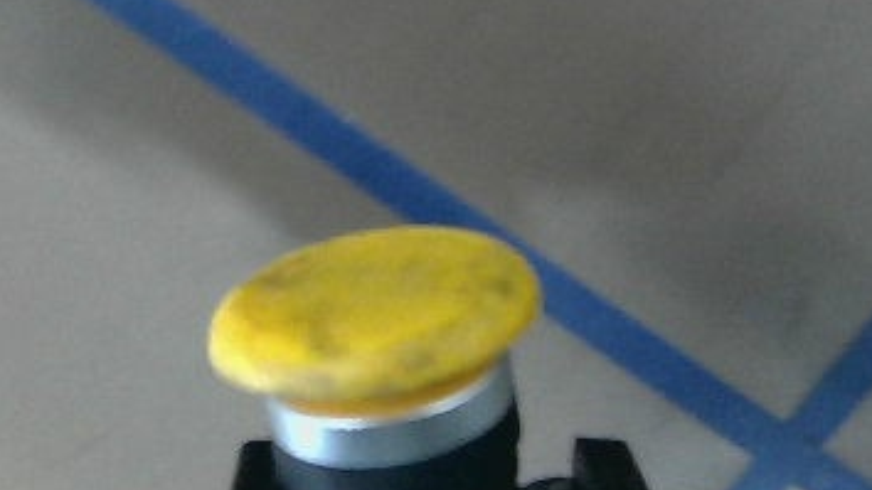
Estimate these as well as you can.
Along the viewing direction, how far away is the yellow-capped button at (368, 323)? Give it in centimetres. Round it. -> It's 14 cm away.
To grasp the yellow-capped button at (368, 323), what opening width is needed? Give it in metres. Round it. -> My estimate is 0.04 m.
